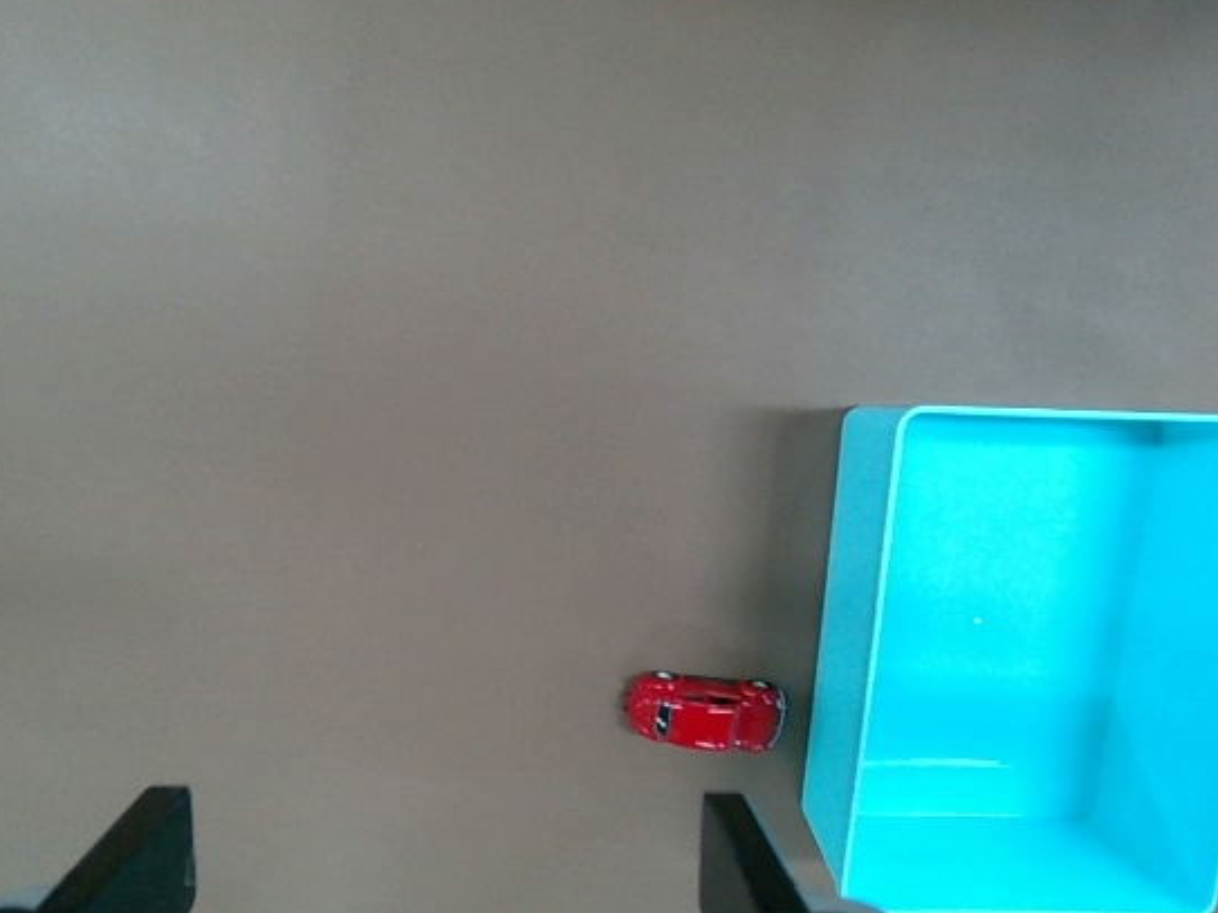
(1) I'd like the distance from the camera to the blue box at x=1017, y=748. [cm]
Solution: 63.0 centimetres
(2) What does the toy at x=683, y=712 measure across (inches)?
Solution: 1.8 inches
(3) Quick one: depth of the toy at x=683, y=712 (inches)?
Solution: 23.0 inches
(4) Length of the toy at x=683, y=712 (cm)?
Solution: 11.2 centimetres
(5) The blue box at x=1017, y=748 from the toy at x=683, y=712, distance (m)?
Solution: 0.262 metres
